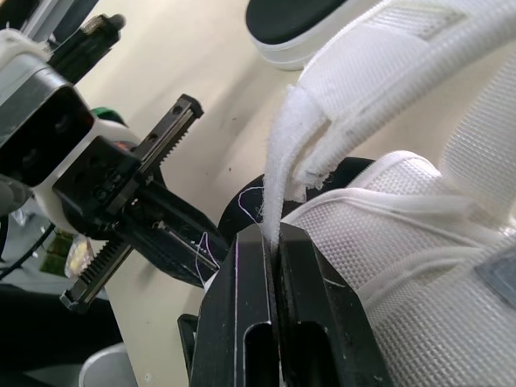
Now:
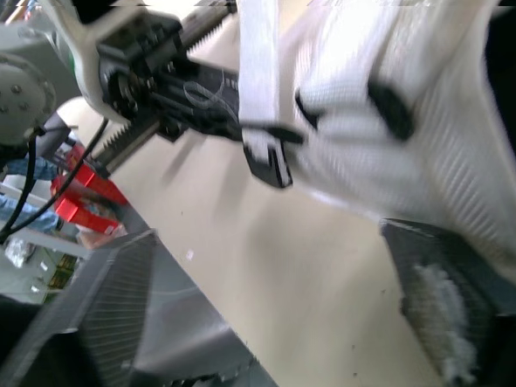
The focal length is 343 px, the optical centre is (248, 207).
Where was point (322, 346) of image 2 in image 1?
out of view
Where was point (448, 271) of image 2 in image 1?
on the gripper
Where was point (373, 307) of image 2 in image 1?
out of view
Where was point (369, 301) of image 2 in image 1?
out of view
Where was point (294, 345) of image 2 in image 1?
out of view
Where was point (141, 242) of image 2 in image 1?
on the gripper
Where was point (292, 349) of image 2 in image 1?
out of view
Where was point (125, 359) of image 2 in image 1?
on the gripper
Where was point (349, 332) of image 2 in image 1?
out of view
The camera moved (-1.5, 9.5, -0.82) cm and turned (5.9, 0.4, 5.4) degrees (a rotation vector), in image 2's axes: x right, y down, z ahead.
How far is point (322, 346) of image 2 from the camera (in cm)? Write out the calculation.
Match in image 1: out of view, so can't triangulate
Depth ~ 11.9 cm
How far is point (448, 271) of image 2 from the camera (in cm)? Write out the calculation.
Match in image 1: it moves with the camera, so can't triangulate
Depth ~ 6.8 cm
